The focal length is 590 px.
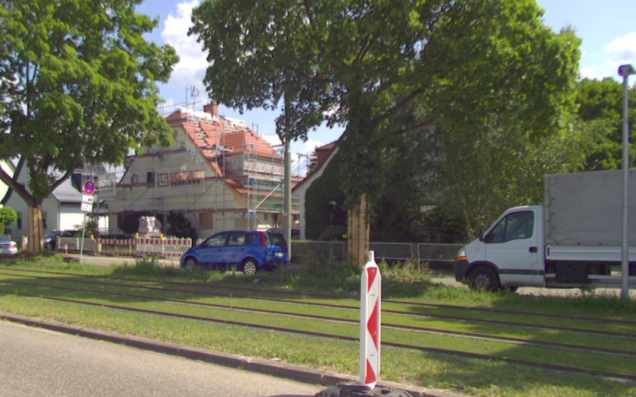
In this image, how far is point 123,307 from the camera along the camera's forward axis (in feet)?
36.8

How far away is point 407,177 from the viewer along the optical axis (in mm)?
23270

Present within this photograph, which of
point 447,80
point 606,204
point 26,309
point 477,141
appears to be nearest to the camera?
point 26,309

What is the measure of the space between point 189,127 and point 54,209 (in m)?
16.0

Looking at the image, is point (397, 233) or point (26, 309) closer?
point (26, 309)

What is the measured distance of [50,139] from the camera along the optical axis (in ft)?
75.9

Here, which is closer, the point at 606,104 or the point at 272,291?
the point at 272,291

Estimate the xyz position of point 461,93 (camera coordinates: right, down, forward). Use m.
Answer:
(3.38, -2.45, 15.10)

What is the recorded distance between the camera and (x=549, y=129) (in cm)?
1587

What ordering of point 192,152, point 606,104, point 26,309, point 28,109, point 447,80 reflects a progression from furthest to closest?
point 606,104, point 192,152, point 28,109, point 447,80, point 26,309

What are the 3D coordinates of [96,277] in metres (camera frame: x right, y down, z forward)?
(-7.29, 2.55, 18.61)

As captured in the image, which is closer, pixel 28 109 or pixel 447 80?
pixel 447 80

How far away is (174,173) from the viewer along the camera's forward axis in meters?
38.4

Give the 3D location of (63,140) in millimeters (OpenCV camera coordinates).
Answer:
(-11798, -2647, 26029)

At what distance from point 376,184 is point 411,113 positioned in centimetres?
804

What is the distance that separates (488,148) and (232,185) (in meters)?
19.5

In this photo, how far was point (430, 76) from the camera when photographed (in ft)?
48.7

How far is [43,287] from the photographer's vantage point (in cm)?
1468

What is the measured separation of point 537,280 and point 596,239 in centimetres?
147

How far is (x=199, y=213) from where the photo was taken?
37.1 meters

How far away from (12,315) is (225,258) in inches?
401

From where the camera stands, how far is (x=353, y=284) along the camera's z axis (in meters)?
14.9

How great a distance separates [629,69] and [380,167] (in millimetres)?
6312
